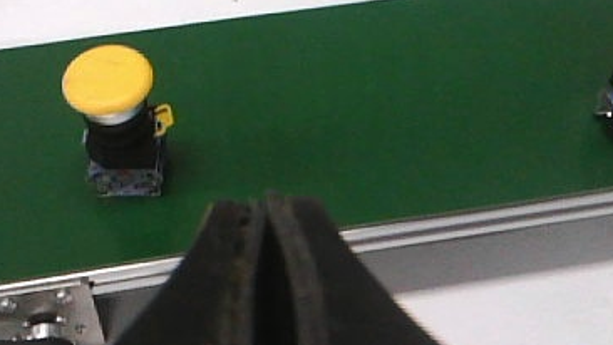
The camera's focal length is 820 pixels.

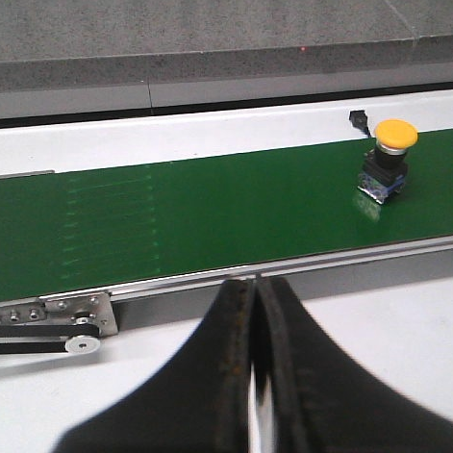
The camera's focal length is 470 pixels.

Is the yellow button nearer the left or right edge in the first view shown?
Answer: left
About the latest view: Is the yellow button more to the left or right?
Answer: right
